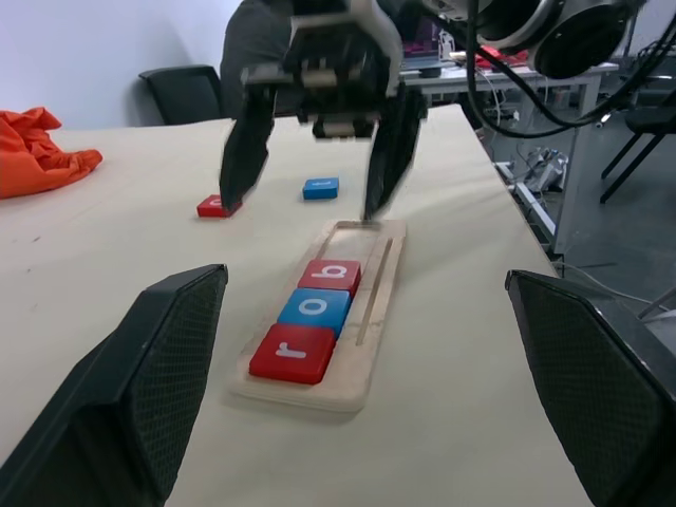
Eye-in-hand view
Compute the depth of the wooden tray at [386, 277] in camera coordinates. Approximately 22.5 centimeters.
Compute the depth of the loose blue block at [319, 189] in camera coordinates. Approximately 35.5 centimeters.
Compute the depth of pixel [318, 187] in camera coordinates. Approximately 35.9 centimeters.
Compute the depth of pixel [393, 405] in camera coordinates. Approximately 15.7 centimeters.
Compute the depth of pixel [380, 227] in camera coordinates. Approximately 28.3 centimeters.
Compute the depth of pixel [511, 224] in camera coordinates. Approximately 28.6 centimeters.
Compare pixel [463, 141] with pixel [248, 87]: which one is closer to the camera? Pixel [248, 87] is closer.
